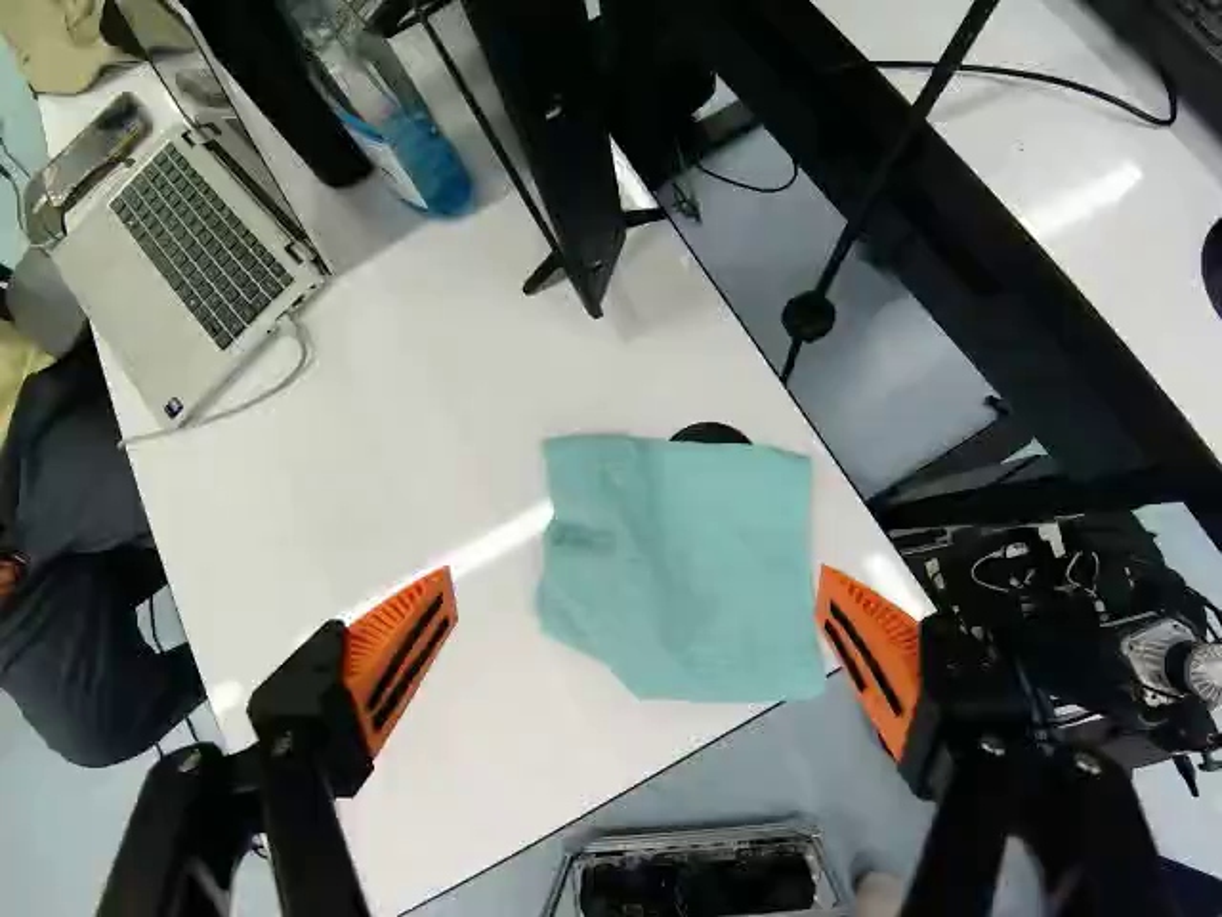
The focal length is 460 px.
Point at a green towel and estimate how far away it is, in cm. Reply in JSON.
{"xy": [676, 543], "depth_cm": 37.5}
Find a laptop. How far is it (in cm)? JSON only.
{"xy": [188, 258], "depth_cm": 47.8}
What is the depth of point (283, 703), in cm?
10.5
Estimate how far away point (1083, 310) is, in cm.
22.6
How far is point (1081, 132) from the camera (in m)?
0.237
